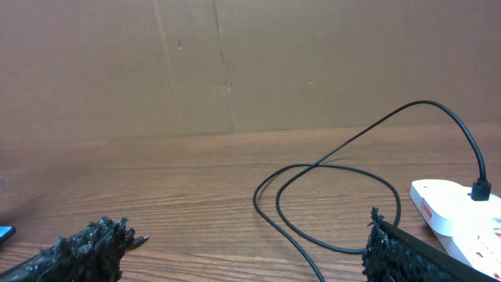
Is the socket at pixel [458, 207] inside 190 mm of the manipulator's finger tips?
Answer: no
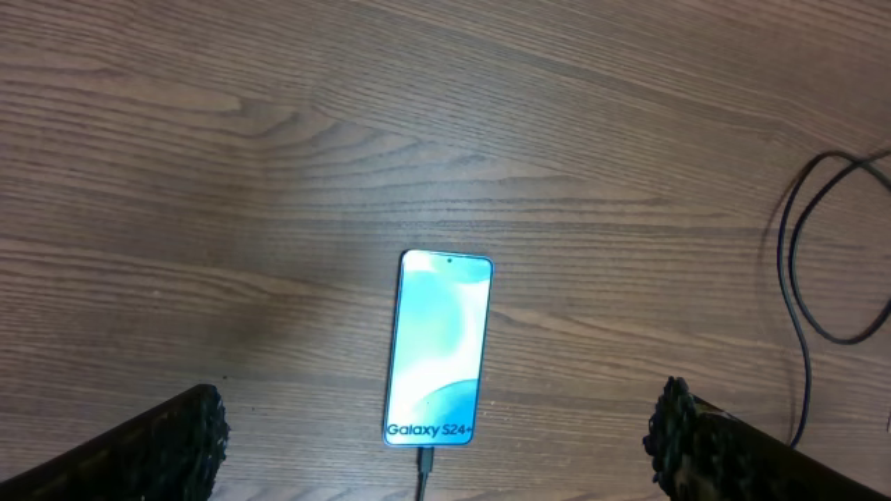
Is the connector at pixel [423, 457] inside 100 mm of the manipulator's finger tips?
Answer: no
